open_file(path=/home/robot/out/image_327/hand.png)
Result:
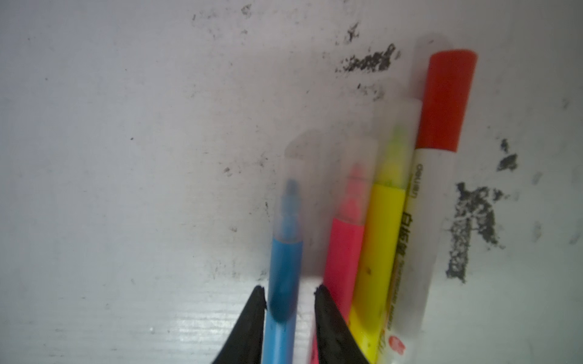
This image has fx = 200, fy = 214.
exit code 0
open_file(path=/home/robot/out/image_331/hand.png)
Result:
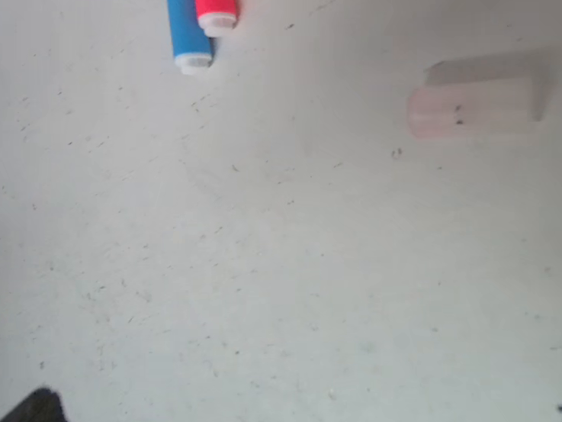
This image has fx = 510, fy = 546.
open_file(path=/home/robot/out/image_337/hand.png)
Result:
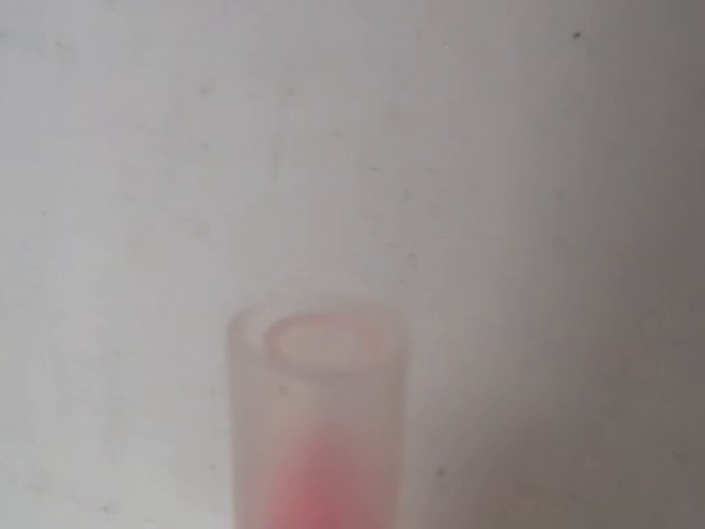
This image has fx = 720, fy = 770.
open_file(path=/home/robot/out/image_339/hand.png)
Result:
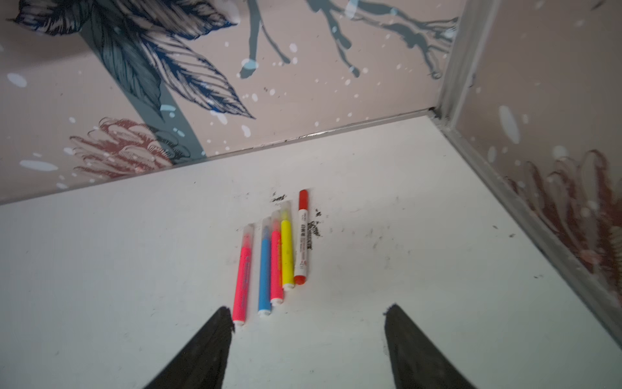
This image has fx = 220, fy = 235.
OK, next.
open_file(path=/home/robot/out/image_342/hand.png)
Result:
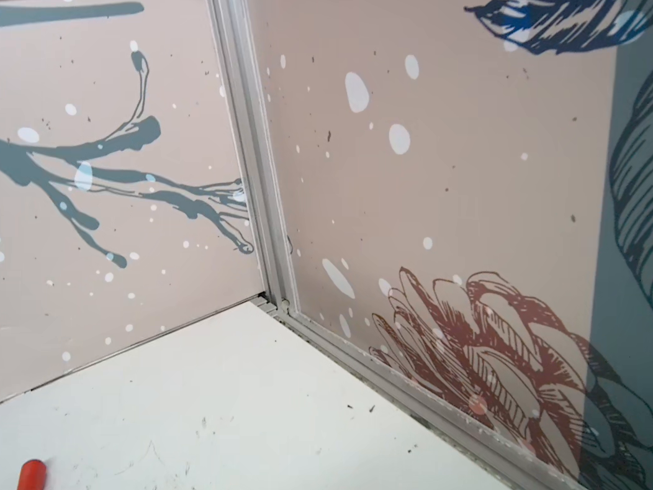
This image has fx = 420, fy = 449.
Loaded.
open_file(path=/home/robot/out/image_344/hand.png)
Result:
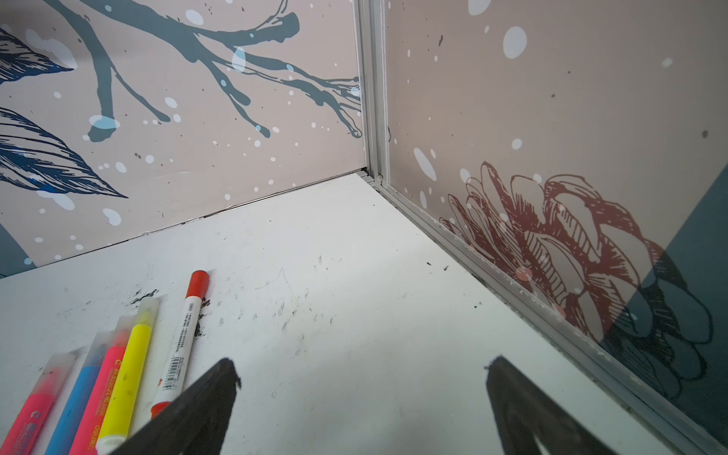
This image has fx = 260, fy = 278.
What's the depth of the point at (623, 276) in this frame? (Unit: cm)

The depth of the point at (623, 276) is 21.0 cm.

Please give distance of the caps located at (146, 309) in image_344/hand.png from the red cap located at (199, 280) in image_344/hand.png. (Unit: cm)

The direct distance between the caps located at (146, 309) in image_344/hand.png and the red cap located at (199, 280) in image_344/hand.png works out to 5.2 cm.

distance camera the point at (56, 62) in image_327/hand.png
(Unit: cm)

The point at (56, 62) in image_327/hand.png sits 10.4 cm from the camera.

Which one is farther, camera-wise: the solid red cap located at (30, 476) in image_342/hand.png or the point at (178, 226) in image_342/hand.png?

Between the solid red cap located at (30, 476) in image_342/hand.png and the point at (178, 226) in image_342/hand.png, the more distant from the lens is the point at (178, 226) in image_342/hand.png.

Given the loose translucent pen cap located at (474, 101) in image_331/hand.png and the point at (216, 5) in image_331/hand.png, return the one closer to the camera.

Between the point at (216, 5) in image_331/hand.png and the loose translucent pen cap located at (474, 101) in image_331/hand.png, the nearer to the camera turns out to be the loose translucent pen cap located at (474, 101) in image_331/hand.png.

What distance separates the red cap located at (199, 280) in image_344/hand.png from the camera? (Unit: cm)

The distance between the lens and the red cap located at (199, 280) in image_344/hand.png is 28.9 cm.

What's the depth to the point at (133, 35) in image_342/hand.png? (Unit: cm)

Relative to the camera, the point at (133, 35) in image_342/hand.png sits at a depth of 48.6 cm.

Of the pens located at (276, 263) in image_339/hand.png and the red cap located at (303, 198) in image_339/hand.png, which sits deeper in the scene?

As for the pens located at (276, 263) in image_339/hand.png and the red cap located at (303, 198) in image_339/hand.png, the farther away is the red cap.

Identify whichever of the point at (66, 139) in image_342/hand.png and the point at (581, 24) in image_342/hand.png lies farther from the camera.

In terms of distance to the camera, between the point at (66, 139) in image_342/hand.png and the point at (581, 24) in image_342/hand.png the larger belongs to the point at (66, 139) in image_342/hand.png.

